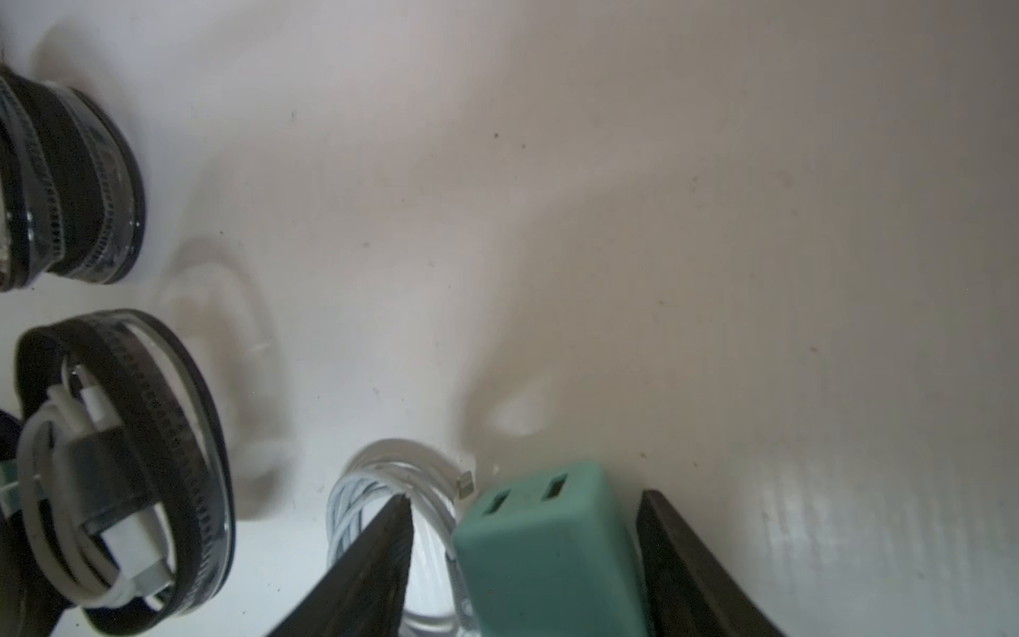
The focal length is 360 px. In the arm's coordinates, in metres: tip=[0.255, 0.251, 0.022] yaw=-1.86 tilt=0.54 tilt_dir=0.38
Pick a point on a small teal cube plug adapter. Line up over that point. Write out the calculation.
Small teal cube plug adapter: pixel (547, 552)
Where the gripper would land: (520, 515)
Offset right in the picture ≈ 0.012 m
Offset up in the picture ≈ 0.004 m
Picture right, in the arm's axes = (cos(yaw), sin(yaw)) = (cos(-1.86), sin(-1.86)) = (-0.285, -0.958)
Picture up, in the arm's axes = (-sin(yaw), cos(yaw)) = (0.958, -0.285)
Move = offset right * picture right + offset up * picture up = 0.012 * (-0.285, -0.958) + 0.004 * (0.958, -0.285) = (0.000, -0.013) m
Target = tip + move = (0.255, 0.251) + (0.000, -0.013) = (0.255, 0.238) m
Distance to move = sqrt(0.000^2 + (-0.013)^2) = 0.013 m
Lined up already (within 0.02 m)? 0.013 < 0.02, so yes
